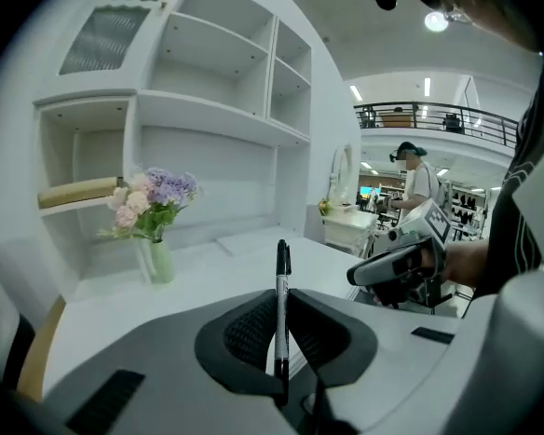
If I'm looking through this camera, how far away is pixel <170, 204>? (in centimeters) 29.6
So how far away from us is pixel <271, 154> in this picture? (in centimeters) 84.4
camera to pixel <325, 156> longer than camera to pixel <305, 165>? Yes
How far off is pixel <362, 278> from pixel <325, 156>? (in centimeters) 138.8
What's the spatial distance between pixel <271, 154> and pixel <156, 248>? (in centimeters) 77.3
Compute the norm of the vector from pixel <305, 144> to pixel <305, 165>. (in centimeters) 11.3
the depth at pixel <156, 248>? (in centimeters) 32.3
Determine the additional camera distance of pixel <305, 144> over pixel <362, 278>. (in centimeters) 54.6
